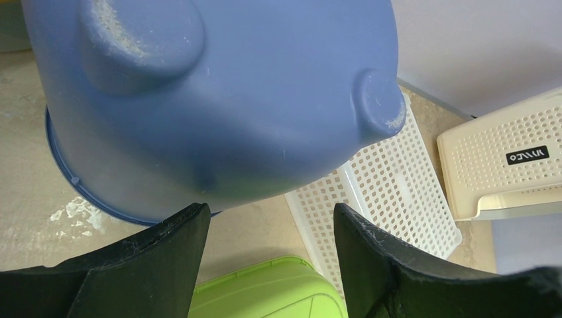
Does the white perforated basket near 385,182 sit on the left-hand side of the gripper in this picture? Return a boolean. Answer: false
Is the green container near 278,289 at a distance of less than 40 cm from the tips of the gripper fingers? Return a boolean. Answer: true
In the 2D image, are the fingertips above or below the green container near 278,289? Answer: above
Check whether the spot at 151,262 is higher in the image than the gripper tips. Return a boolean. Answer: false
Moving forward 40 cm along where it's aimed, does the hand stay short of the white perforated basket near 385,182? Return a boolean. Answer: false
